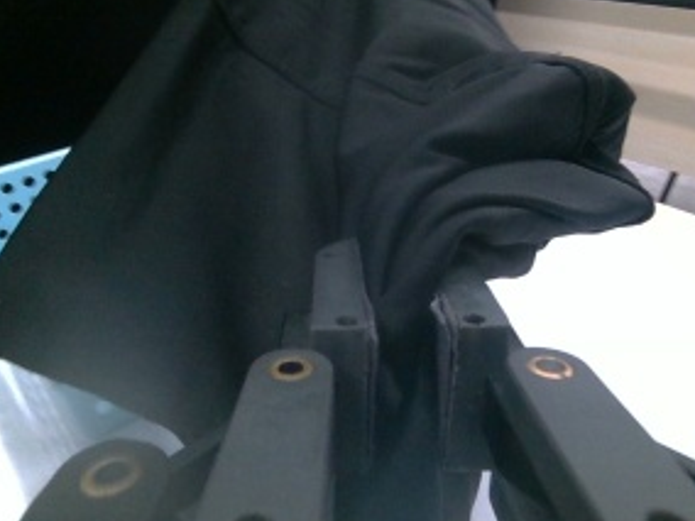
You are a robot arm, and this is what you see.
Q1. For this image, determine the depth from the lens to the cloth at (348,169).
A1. About 0.149m.

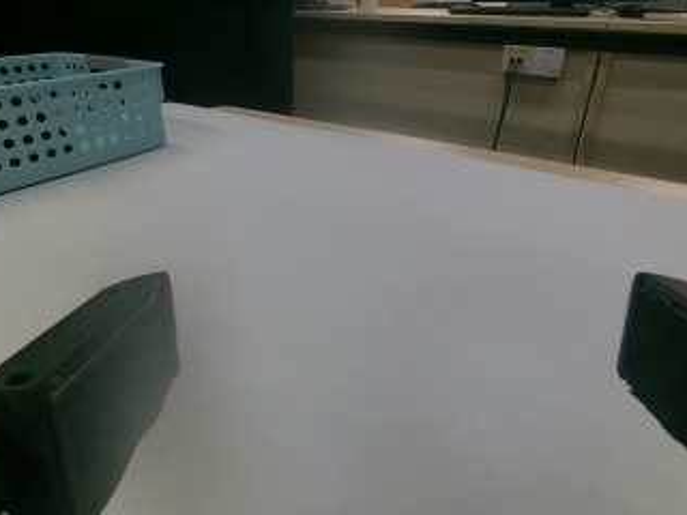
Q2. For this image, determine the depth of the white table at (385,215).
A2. About 0.350m.

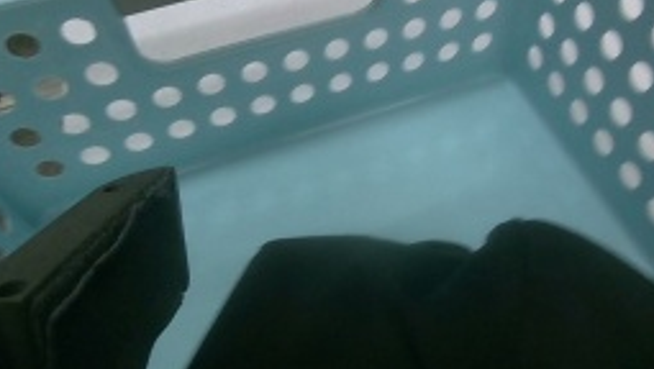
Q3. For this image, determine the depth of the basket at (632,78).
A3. About 0.161m.

